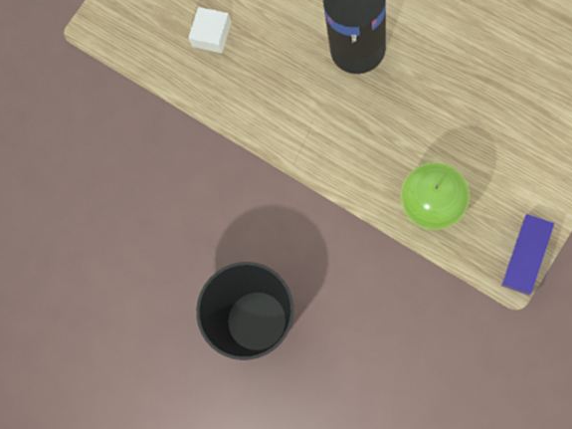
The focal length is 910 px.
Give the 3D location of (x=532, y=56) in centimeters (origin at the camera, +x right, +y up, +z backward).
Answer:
(25.9, 16.6, -95.6)

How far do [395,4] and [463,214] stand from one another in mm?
253

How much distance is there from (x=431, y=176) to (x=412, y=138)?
85mm

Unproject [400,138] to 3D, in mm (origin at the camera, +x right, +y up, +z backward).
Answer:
(119, 79, -951)

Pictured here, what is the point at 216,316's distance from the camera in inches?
34.95

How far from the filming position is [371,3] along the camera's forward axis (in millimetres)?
832

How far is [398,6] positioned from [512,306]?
1.123ft

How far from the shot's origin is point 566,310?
2.928 feet

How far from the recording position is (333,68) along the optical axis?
0.977 metres

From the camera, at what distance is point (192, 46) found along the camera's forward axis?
3.277 ft

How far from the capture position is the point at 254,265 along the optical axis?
0.849m

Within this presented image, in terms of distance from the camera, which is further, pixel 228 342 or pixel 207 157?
pixel 207 157

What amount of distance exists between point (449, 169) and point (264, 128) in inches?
8.12

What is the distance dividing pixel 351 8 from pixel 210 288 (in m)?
0.290

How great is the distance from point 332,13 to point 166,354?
376 mm

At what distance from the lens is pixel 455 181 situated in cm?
87.6

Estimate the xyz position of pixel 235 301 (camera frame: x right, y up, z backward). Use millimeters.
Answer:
(-51, -88, -922)

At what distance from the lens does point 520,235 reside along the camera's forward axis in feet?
2.942

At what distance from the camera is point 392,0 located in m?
0.988
